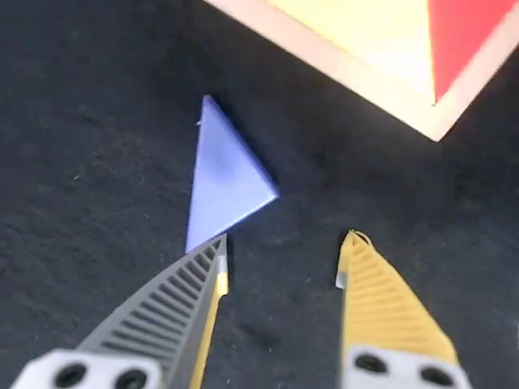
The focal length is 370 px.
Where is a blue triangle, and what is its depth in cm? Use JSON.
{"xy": [233, 185], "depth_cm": 14.4}
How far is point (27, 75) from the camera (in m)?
0.144
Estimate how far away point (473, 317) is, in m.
0.177
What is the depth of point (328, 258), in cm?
16.6
